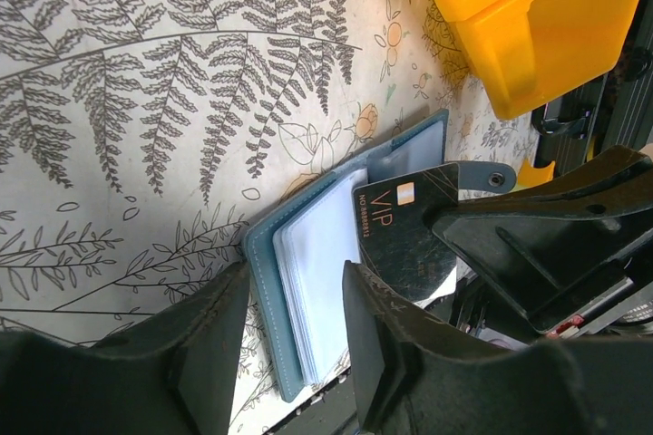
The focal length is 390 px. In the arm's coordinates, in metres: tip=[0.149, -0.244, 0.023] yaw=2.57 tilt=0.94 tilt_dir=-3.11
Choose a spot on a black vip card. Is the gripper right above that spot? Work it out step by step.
Black vip card: at (405, 254)
Where the gripper would land: (282, 264)
Error right in the picture ≈ 0.080 m
Error up in the picture ≈ -0.021 m, after correcting for the viewing angle (in raw pixels, the point is above the landing spot)
Picture right, in the arm's axes = (cos(yaw), sin(yaw)) = (cos(2.57), sin(2.57)) = (-0.841, 0.541)
Picture up, in the arm's axes = (-sin(yaw), cos(yaw)) = (-0.541, -0.841)
Move = error right * picture right + error up * picture up = 0.080 * (-0.841, 0.541) + (-0.021) * (-0.541, -0.841) = (-0.056, 0.061) m
New position = tip + move = (0.149, -0.244) + (-0.056, 0.061) = (0.093, -0.183) m
Distance to move = sqrt((-0.056)^2 + 0.061^2) = 0.083 m
Lined up (within 0.02 m)? 0.083 >= 0.02, so no
